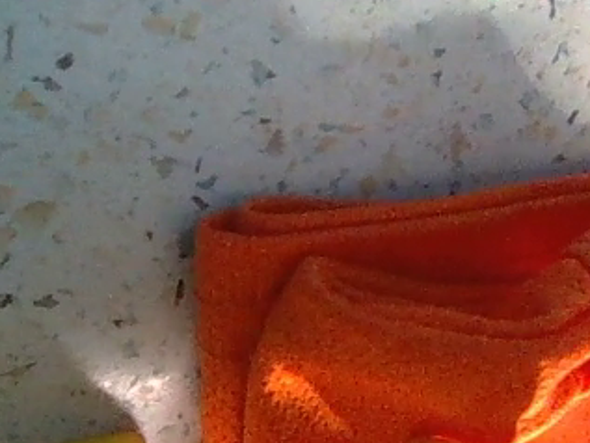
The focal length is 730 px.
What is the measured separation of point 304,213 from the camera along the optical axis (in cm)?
8.6

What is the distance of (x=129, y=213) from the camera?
0.257ft

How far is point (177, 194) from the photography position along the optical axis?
3.16 inches

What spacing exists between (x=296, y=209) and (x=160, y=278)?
0.018 meters

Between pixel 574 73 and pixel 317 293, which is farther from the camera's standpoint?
pixel 574 73

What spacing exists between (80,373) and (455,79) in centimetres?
5.8

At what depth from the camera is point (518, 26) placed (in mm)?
94

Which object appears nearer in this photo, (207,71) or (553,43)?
(207,71)

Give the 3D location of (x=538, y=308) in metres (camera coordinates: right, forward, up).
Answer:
(0.029, 0.089, -0.010)

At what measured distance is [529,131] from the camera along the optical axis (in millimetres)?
102

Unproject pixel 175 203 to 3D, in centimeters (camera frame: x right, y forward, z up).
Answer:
(-1.3, 8.1, 0.2)

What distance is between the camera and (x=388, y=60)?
86 millimetres

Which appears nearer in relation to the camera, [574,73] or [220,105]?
[220,105]

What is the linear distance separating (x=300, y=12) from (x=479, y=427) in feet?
0.167

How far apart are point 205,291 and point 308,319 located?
0.012 m

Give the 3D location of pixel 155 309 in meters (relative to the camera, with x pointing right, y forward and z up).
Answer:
(-0.016, 0.084, -0.010)

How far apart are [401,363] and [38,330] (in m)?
0.040

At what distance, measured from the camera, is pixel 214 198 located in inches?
3.25

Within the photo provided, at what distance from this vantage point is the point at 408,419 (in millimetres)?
86

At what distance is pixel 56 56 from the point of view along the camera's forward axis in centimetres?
6.9
